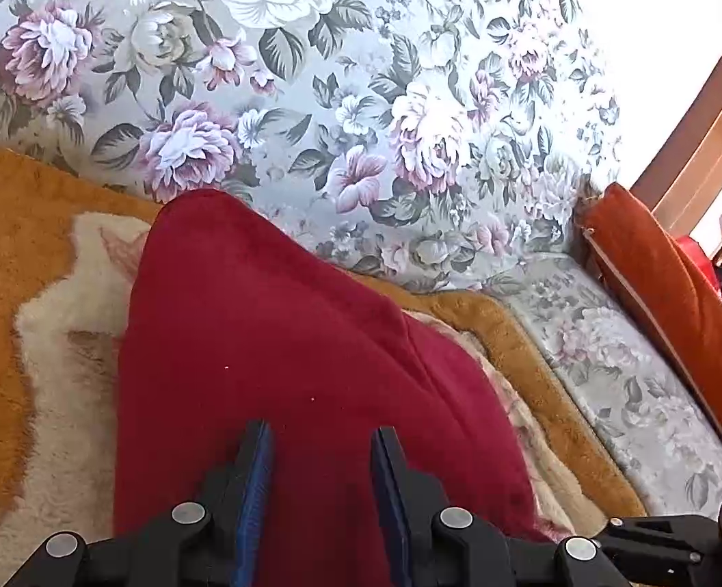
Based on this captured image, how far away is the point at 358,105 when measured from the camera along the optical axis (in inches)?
14.85

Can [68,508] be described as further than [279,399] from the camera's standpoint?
No

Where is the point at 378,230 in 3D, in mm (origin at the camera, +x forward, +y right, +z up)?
(424, 18, 64)

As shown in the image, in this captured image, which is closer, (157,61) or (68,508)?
(68,508)

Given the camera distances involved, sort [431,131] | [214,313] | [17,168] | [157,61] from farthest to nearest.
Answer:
[431,131] > [157,61] > [17,168] > [214,313]

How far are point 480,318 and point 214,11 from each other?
405 millimetres

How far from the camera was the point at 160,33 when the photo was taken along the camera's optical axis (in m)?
0.261

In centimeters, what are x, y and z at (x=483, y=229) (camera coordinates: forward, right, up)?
(49.0, 14.8, 7.8)

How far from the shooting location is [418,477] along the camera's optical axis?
0.307 ft

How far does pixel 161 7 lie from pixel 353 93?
194mm

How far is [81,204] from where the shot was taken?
9.54 inches

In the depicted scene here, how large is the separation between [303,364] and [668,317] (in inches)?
20.36

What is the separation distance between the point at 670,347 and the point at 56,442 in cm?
61.5

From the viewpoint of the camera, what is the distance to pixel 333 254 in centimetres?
41.5

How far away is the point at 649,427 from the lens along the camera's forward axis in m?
0.355

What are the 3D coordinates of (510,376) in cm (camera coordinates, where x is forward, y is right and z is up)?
(40.3, 15.3, -8.1)

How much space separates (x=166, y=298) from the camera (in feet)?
0.534

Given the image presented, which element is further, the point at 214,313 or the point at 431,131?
the point at 431,131

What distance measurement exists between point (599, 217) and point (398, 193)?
0.345 metres

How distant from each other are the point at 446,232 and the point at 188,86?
0.996 ft

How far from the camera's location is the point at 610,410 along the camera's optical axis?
0.373m

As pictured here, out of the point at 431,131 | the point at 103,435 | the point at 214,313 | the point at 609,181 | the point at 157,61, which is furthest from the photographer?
the point at 609,181

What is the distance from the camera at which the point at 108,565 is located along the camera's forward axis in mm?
56
